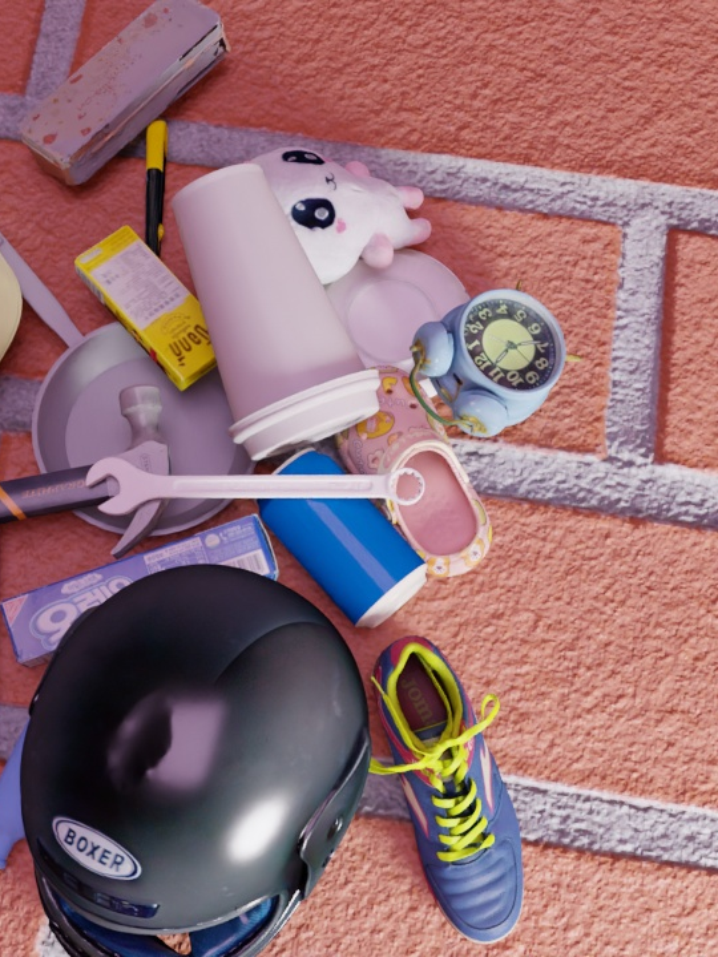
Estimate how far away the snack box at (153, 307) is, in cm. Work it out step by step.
Edge pixels: (99, 242), (210, 370)
True size across the view ≈ 14.9 cm
Size in pixels = √((210 − 99)² + (370 − 242)²) = 169 px
Focal length ≈ 1220 px
Depth = focal length × true size / size in pixels = 1220 × 14.9 / 169 = 107.6 cm
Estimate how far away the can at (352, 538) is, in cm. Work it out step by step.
Edge pixels: (277, 467), (402, 606)
True size across the view ≈ 15.6 cm
Size in pixels = √((402 − 277)² + (606 − 467)²) = 187 px
Depth = focal length × true size / size in pixels = 1220 × 15.6 / 187 = 101.8 cm
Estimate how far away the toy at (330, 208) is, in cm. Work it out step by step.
Edge pixels: (252, 159), (430, 234)
True size across the view ≈ 17.3 cm
Size in pixels = √((430 − 252)² + (234 − 159)²) = 193 px
Depth = focal length × true size / size in pixels = 1220 × 17.3 / 193 = 109.4 cm
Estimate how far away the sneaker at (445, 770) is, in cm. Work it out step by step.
Edge pixels: (420, 636), (473, 941)
True size across the view ≈ 24.2 cm
Size in pixels = √((473 − 420)² + (941 − 636)²) = 310 px
Depth = focal length × true size / size in pixels = 1220 × 24.2 / 310 = 95.2 cm
